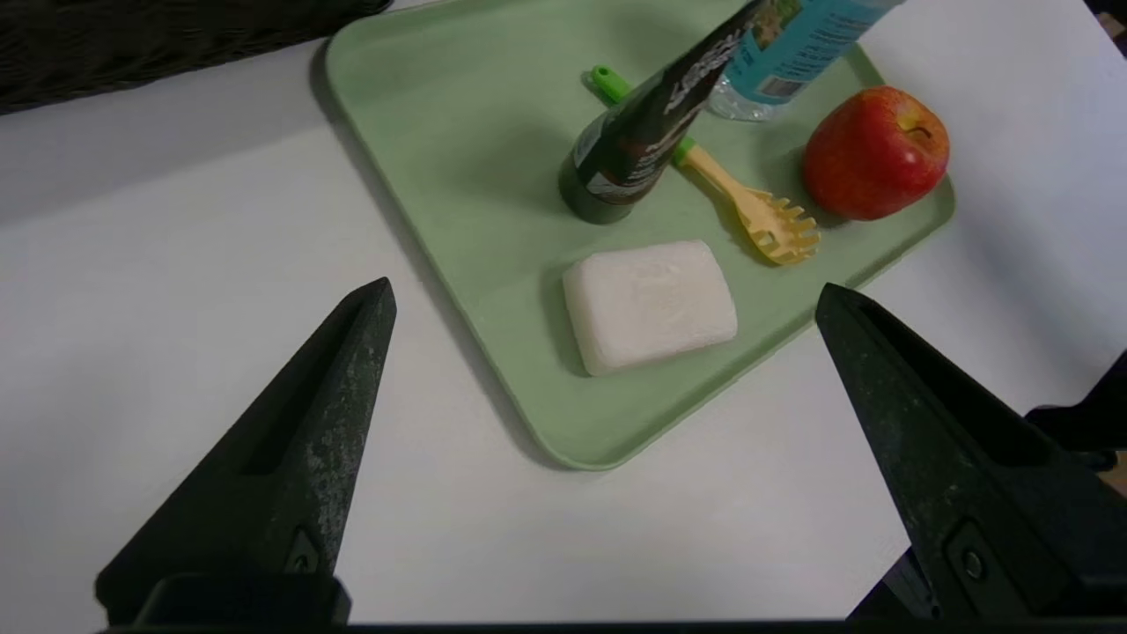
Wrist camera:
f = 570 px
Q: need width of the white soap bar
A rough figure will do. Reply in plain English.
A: The white soap bar has a width of 0.06 metres.
